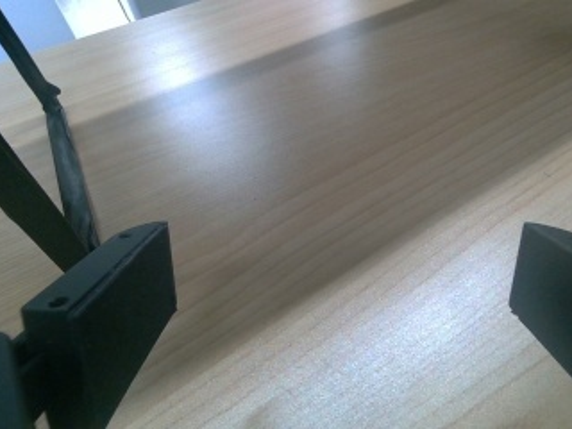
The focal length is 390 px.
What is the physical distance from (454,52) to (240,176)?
18.8cm

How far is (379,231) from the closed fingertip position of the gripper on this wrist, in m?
0.06

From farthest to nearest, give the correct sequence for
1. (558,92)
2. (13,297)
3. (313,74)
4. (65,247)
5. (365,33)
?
(365,33)
(313,74)
(558,92)
(13,297)
(65,247)

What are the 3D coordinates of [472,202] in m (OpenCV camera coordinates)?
(0.086, -0.005, 0.173)

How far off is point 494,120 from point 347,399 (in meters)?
0.17

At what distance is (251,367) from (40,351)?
8.5cm

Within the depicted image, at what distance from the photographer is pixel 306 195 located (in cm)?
19.5

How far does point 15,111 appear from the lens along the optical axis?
0.32m

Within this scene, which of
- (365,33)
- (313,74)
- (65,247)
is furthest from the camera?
(365,33)

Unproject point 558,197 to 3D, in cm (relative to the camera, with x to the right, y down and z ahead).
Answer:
(12.3, -0.8, 16.6)

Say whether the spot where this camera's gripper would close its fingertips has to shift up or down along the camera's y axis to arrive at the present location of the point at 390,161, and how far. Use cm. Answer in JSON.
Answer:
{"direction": "up", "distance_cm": 3.5}

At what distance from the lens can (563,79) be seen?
231 mm

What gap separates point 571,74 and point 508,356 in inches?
8.10

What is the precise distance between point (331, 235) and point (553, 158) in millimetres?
119

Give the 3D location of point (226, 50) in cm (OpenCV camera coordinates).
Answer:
(-5.2, -14.3, 34.2)

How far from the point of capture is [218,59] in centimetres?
33.0

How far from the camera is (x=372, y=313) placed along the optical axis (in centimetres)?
14.3

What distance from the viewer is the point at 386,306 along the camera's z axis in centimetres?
14.4

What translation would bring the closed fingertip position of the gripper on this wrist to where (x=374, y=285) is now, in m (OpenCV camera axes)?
(0.019, 0.020, 0.039)

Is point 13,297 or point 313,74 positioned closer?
point 13,297

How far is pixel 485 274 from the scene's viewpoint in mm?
147

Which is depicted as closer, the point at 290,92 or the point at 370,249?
the point at 370,249

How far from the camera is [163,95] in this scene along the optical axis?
0.980 feet

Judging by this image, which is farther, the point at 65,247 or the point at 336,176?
the point at 336,176

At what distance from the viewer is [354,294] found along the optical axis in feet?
0.49

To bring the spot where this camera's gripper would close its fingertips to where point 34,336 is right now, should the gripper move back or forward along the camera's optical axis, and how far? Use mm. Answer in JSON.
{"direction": "back", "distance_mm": 50}

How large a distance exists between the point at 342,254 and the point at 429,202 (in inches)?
1.97
